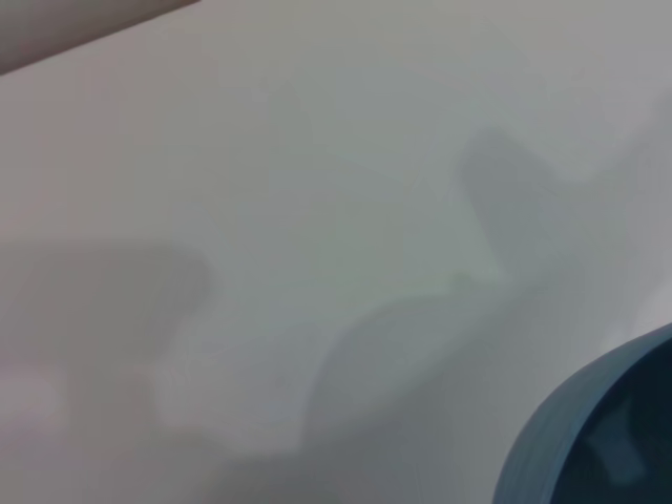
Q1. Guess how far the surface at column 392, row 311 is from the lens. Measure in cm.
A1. About 30.0 centimeters from the camera.

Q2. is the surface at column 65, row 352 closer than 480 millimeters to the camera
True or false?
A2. true

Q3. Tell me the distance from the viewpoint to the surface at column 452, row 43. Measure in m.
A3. Depth: 0.384 meters.

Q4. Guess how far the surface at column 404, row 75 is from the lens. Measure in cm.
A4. It's roughly 36.4 centimeters from the lens.

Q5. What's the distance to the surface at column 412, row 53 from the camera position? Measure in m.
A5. Somewhere near 0.372 meters.

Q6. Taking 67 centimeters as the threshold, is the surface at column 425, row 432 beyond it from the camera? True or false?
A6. false

